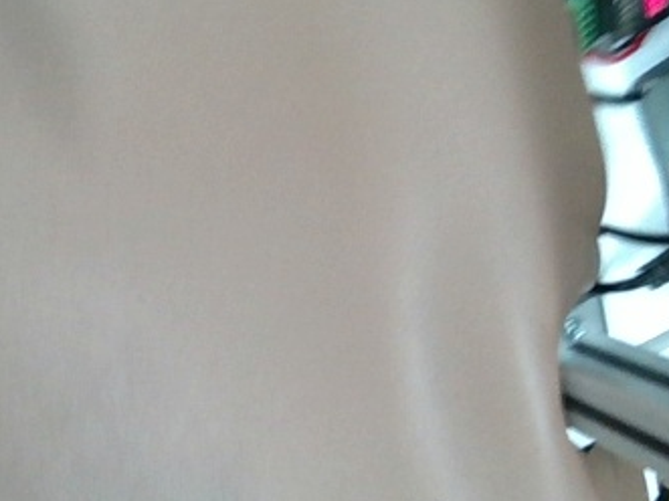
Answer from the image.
[request] Which is the more faraway one, point (409, 386) or point (118, 431)? Answer in JSON.
[reply] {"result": "point (409, 386)"}
[request] Which is the more faraway one, point (437, 455) or point (292, 166)? Answer in JSON.
[reply] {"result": "point (437, 455)"}
[request] Which is the more faraway one, point (423, 320) or point (213, 51)? Answer in JSON.
[reply] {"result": "point (423, 320)"}
[request] Checking: how far is point (271, 249) from my camera right now? Answer in centimeters. Answer in JSON.
[reply] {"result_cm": 33.0}
[request] Using depth, how far is point (423, 320) from point (292, 166)? Answer in centimeters. Answer in JSON.
[reply] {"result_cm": 9.9}
